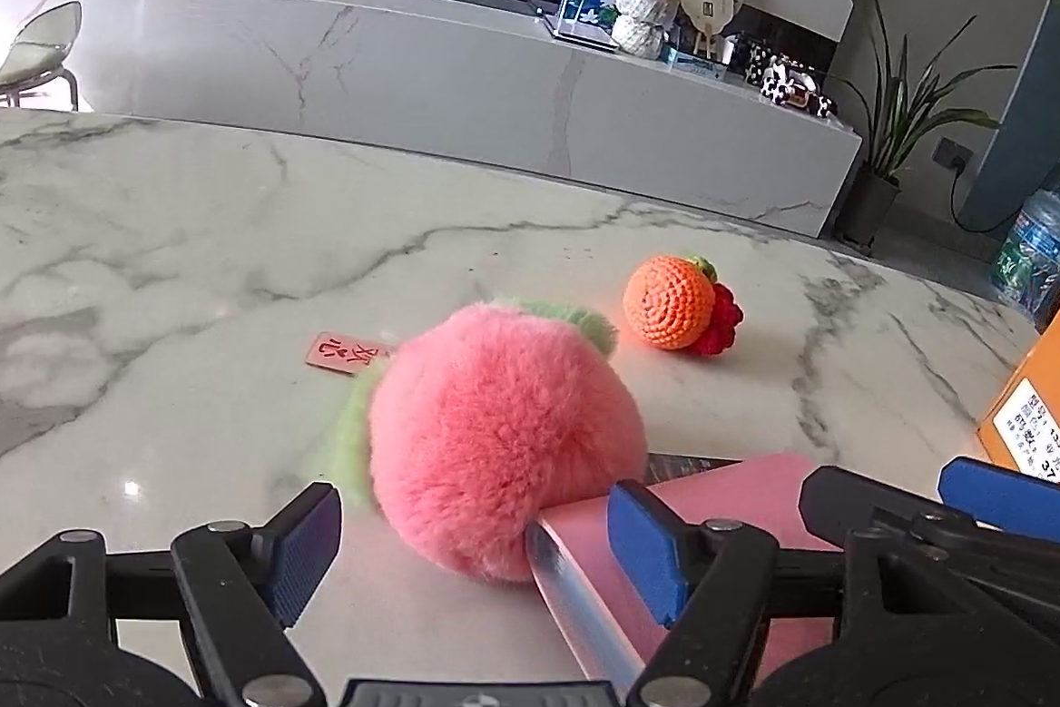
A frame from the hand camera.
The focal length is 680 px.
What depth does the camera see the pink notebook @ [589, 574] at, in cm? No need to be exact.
The camera is 15 cm from the pink notebook @ [589, 574].

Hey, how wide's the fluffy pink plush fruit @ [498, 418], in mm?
Probably around 76 mm.

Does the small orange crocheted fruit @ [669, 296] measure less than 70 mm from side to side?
Yes.

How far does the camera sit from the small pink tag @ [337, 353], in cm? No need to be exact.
Looks like 26 cm.

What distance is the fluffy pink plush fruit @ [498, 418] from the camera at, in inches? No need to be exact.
7 in, roughly.

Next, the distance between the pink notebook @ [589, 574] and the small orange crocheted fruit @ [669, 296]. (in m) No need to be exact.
Just about 0.18 m.

